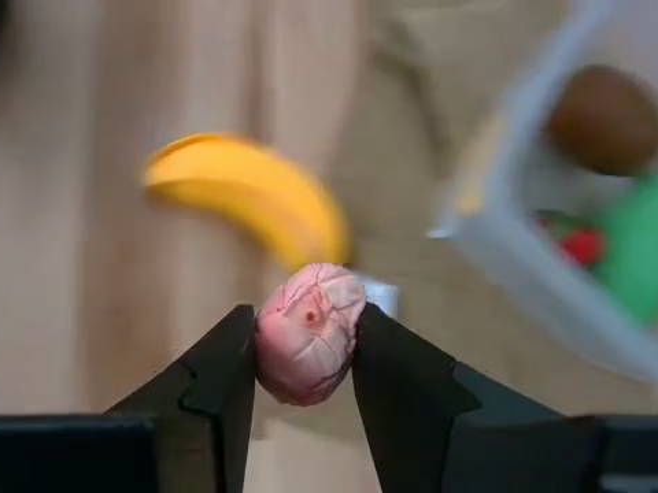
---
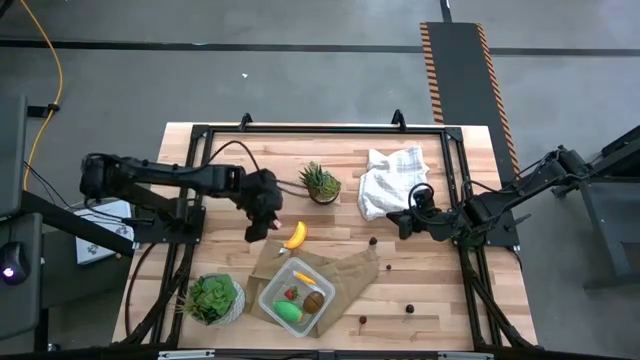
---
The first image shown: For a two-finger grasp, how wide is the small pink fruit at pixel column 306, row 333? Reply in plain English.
About 2.2 cm.

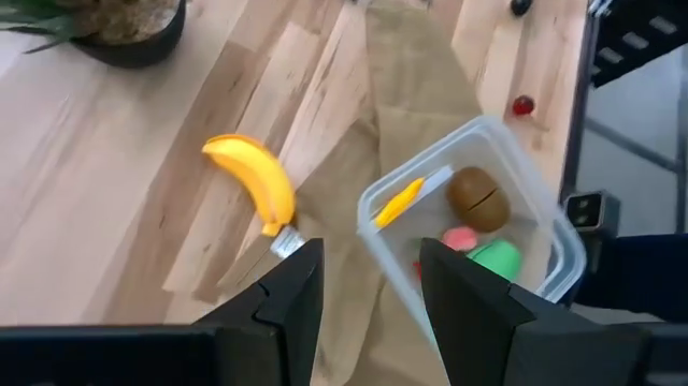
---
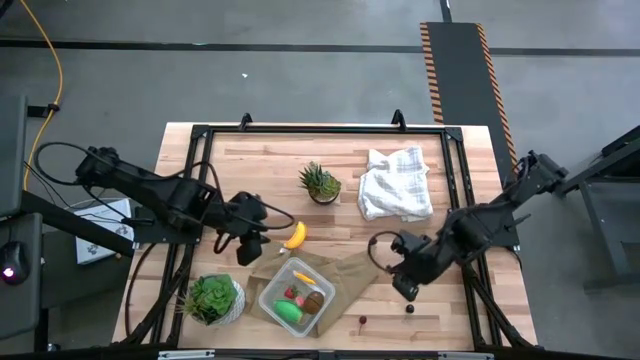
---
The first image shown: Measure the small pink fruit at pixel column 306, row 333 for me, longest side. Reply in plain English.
Best guess, 3.3 cm.

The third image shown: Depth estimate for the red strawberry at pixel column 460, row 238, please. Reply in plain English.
Close to 33.1 cm.

